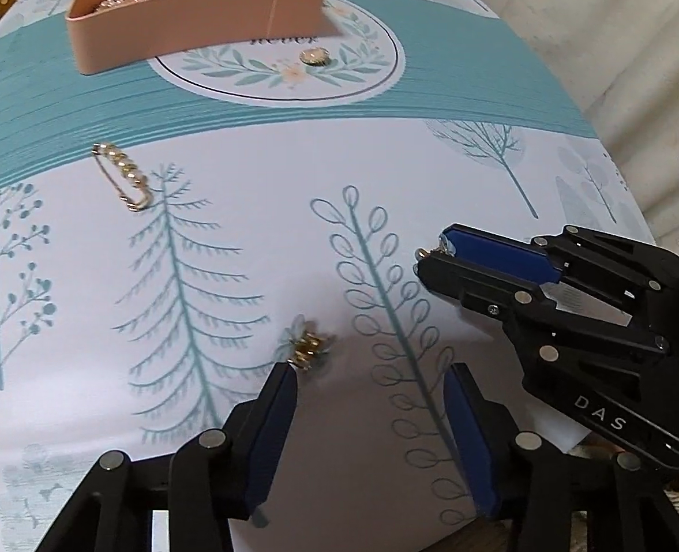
Query: How far into the scene is pixel (566, 142), counting from the camera (cm)? Roughly is fine. Reply in plain English.
Result: Roughly 27 cm.
Query: Report the depth value at pixel (597, 348). (Unit: cm) Roughly is fine. Reply in plain English.
Result: About 10 cm.
Query: What's the distance from my viewpoint to pixel (377, 303) (cm)? Roughly is fine. Reply in plain English.
Result: The depth is 16 cm.
Query: If I'm looking through this camera, how far away is pixel (186, 109) (cm)? Roughly is fine. Reply in plain English.
Result: Around 17 cm.
Query: Please compute the straight-line distance between pixel (242, 540) and pixel (647, 371). (Unit: cm) Roughly is fine. Reply in plain English.
Result: I get 16 cm.
